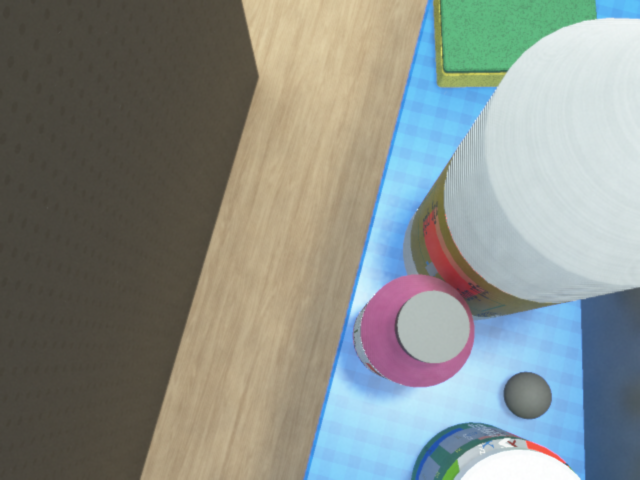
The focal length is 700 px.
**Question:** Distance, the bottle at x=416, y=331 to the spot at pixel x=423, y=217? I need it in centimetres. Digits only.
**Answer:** 8.7

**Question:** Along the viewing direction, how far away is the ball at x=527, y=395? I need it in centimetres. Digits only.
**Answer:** 41.2

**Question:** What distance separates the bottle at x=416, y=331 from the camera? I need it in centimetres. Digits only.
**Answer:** 29.3

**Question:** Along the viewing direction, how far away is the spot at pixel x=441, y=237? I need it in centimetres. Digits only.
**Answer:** 31.9

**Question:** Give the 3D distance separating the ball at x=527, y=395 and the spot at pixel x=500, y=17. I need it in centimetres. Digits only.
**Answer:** 23.5

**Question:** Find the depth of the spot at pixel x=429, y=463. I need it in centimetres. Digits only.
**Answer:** 38.8

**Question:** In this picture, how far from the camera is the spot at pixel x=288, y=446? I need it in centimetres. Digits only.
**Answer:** 126.7

